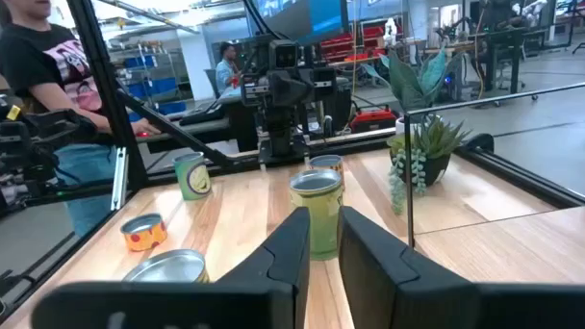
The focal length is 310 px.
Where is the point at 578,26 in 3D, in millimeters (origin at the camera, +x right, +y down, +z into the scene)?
(3422, -1651, 3737)

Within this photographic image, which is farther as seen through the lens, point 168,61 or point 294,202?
point 168,61

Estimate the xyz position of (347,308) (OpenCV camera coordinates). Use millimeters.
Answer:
(56, 146, 315)

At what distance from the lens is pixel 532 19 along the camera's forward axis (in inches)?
148.24

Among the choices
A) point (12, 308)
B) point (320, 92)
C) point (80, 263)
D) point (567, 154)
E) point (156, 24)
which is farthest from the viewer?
point (156, 24)

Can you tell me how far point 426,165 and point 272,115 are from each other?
1.153 feet

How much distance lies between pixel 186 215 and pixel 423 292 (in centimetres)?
58.4

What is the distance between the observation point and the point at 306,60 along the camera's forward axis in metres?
0.666

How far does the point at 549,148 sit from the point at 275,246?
3.290 meters

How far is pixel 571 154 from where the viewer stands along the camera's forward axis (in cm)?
240.7

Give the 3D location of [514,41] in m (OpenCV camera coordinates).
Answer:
(2.723, -1.506, 3.829)

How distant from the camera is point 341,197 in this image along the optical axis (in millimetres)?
413

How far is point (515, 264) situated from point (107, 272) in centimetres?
49.6

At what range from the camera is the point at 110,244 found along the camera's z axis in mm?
521

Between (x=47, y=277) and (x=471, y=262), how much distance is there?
553 mm

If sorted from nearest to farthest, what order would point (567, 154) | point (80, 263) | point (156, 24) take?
point (80, 263) → point (567, 154) → point (156, 24)

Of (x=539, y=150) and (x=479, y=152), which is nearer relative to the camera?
(x=479, y=152)

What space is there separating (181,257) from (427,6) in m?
4.420

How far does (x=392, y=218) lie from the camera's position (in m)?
0.462

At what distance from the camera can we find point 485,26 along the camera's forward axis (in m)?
3.815

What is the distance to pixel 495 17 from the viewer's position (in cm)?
378.8

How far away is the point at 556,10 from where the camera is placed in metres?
3.720

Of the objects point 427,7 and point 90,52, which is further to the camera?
point 427,7
